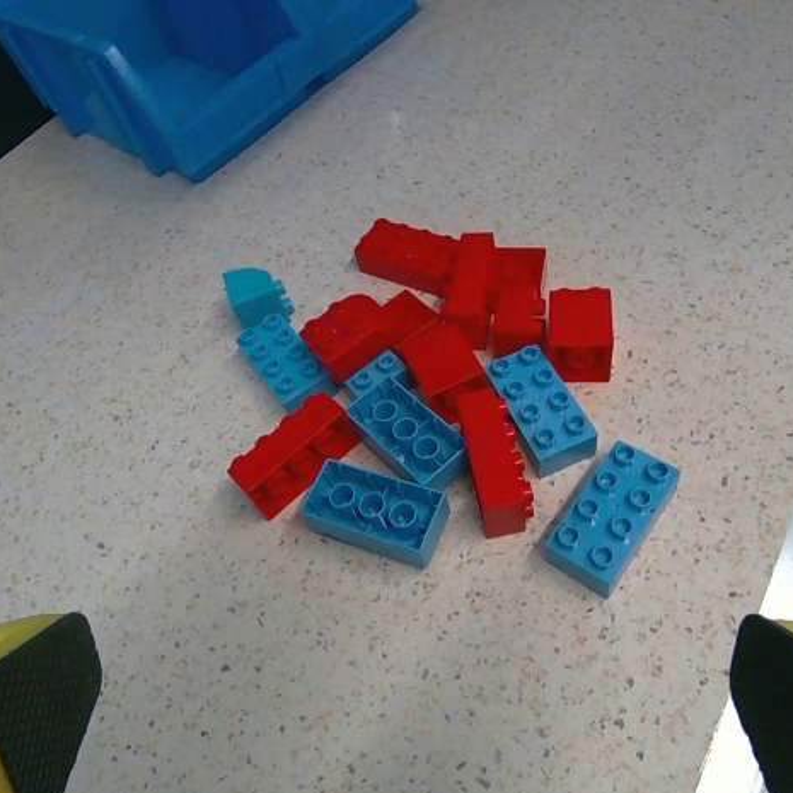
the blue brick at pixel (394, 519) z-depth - 31 cm
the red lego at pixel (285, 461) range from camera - 32 cm
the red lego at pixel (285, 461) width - 3 cm
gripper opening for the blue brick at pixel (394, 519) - 4 cm
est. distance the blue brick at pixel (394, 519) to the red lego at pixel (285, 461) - 6 cm
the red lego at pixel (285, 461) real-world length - 6 cm
